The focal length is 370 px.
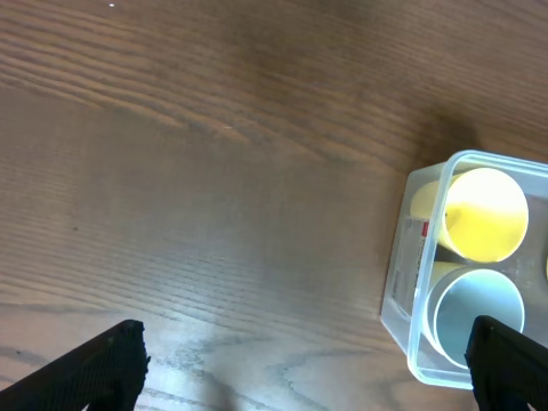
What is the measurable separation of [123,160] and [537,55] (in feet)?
1.440

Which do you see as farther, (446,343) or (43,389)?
(446,343)

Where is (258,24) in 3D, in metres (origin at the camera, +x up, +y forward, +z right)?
(0.173, 0.356, -0.014)

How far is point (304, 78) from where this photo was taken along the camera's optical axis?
0.361m

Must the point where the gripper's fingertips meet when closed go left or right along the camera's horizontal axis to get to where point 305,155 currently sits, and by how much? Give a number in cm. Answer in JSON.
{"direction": "right", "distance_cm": 2.6}

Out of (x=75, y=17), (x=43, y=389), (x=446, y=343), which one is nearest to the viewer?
(x=43, y=389)

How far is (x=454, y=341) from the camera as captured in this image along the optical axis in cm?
28.3

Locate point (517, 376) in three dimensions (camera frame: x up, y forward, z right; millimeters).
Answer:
(-33, 67, 47)

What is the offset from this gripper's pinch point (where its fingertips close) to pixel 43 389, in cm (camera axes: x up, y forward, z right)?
(0.2, -2.9, -4.5)

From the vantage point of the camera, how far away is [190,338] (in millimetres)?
364

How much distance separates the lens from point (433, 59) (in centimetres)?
36.9

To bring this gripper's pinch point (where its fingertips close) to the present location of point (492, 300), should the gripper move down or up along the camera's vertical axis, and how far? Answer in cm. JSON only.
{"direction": "down", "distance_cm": 4.5}

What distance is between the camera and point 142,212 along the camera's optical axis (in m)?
0.356

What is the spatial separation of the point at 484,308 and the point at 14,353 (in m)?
0.421

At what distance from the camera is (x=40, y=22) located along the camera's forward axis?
1.124ft

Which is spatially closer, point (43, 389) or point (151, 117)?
point (43, 389)

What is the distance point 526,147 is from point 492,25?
0.134 m

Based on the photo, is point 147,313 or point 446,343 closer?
point 446,343

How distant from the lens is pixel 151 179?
35.5 cm

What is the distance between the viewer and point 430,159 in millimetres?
373

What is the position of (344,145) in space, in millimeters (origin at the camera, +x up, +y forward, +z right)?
(60, 367, 70)

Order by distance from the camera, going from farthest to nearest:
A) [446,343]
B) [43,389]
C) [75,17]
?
[75,17] → [446,343] → [43,389]

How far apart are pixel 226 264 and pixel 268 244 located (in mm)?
45

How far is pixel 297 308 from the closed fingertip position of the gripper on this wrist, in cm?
28.4

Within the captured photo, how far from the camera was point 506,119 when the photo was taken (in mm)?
378

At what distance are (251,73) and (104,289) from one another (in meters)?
0.246

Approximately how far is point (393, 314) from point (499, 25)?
1.048 feet
